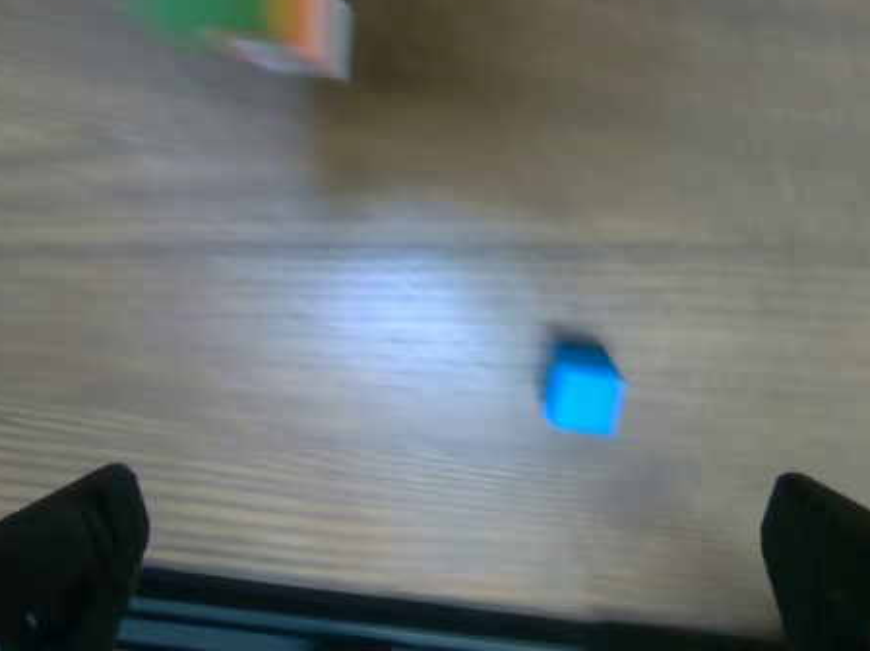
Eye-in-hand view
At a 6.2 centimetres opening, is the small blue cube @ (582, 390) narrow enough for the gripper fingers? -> Yes
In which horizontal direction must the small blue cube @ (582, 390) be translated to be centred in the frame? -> Left
